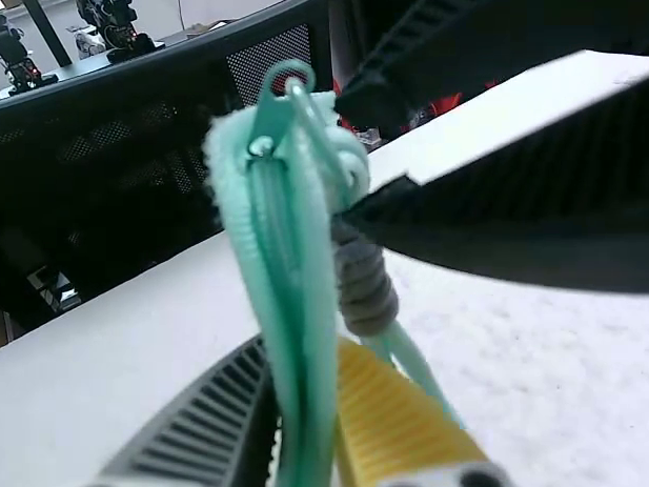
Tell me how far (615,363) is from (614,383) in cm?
1.5

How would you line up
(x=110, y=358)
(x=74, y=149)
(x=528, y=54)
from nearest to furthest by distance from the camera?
(x=528, y=54), (x=110, y=358), (x=74, y=149)

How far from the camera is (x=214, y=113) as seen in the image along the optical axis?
575 millimetres

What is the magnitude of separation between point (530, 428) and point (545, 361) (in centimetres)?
4.9

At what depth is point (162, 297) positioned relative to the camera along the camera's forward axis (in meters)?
0.45

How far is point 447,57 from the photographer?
8.9 cm

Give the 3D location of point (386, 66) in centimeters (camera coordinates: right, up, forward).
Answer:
(1.2, 3.4, 9.2)

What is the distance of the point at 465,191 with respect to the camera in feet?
0.24

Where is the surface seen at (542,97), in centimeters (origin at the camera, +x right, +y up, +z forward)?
(27.1, 18.2, 59.3)

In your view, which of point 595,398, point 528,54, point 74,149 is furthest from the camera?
point 74,149

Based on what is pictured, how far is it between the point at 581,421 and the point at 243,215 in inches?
9.61

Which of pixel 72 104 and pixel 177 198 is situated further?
pixel 177 198

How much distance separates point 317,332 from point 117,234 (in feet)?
1.90

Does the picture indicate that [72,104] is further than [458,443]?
Yes

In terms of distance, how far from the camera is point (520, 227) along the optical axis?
6.2 cm

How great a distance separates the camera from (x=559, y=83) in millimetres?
606

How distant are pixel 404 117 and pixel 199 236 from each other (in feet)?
1.94

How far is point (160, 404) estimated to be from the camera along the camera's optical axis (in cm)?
34.4

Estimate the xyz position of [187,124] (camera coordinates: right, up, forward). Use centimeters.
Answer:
(-16.3, 14.2, 57.0)

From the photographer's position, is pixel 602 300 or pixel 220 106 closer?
pixel 602 300

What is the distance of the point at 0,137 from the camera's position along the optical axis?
462mm

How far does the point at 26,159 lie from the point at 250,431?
51.2 cm

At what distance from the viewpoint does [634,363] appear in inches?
10.84
